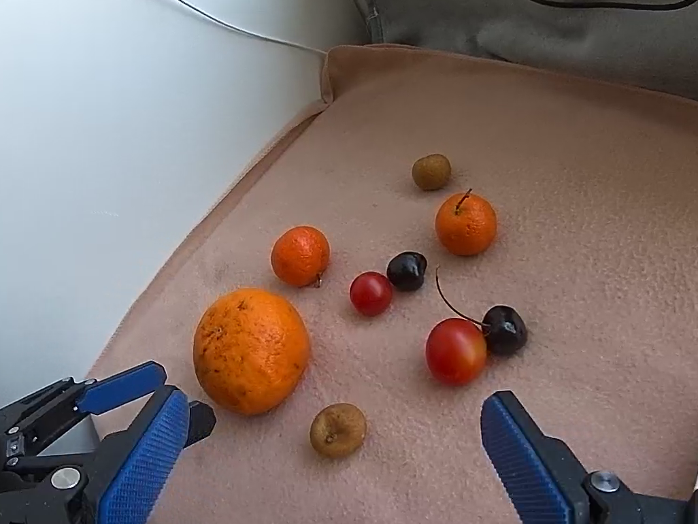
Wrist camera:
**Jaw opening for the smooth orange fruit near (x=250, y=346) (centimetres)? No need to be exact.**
7 centimetres

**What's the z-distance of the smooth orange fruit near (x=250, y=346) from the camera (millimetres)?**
217 millimetres

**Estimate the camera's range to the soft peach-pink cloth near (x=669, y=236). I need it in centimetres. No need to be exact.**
18 centimetres

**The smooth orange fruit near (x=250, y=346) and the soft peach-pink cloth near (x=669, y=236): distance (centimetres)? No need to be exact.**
25 centimetres

